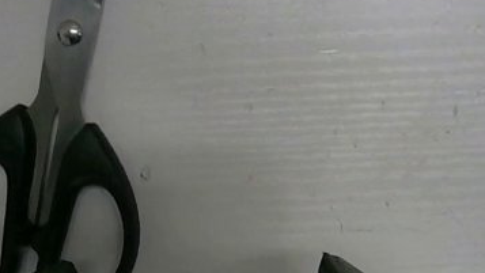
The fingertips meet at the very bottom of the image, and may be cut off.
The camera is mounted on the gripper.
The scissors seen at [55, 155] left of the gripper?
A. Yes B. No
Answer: A. Yes
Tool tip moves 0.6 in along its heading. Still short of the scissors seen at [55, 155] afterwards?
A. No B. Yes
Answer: B. Yes
